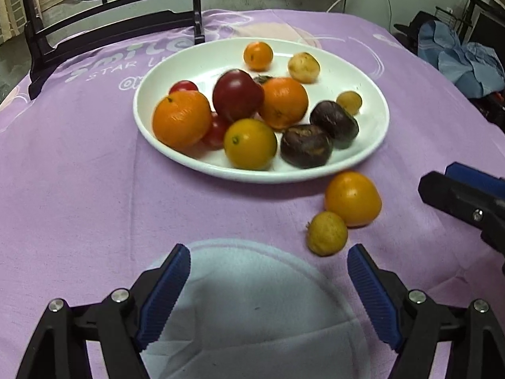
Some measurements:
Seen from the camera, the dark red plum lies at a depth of 16 centimeters.
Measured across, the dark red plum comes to 4 centimeters.
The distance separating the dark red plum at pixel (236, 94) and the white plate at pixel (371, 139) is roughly 12 centimeters.
